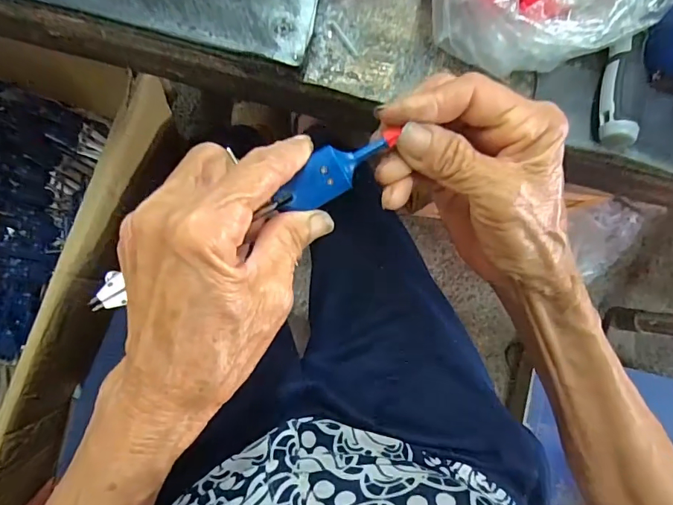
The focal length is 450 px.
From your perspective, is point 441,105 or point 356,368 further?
point 356,368

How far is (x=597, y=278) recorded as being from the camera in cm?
100.3

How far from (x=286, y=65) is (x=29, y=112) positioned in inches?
18.67

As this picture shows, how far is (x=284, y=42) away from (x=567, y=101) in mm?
177

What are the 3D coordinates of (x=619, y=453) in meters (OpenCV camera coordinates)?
(0.150, 0.106, 0.238)

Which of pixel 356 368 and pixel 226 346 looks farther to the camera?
pixel 356 368

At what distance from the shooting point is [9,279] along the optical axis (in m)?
0.553

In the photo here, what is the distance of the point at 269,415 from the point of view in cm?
37.3

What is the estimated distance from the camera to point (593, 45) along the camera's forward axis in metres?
0.259

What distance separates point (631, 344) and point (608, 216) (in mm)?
276

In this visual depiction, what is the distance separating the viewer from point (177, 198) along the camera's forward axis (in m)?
0.170

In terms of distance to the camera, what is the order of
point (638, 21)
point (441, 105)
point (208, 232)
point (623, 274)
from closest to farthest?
point (208, 232) → point (441, 105) → point (638, 21) → point (623, 274)

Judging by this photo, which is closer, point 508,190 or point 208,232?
point 208,232

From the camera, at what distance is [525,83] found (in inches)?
11.12

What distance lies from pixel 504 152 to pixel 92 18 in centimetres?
22.8

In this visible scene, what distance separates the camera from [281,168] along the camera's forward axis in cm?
17.6

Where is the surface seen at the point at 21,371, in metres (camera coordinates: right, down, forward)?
(-0.245, 0.092, 0.356)

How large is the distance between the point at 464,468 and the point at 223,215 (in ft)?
0.942

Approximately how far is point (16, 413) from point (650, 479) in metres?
0.432

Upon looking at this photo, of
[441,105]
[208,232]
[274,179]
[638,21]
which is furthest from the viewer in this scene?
[638,21]

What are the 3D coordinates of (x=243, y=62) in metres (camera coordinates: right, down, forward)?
(-0.053, -0.109, 0.261)

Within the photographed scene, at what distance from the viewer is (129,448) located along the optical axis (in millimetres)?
167

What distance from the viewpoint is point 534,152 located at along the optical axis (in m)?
0.201
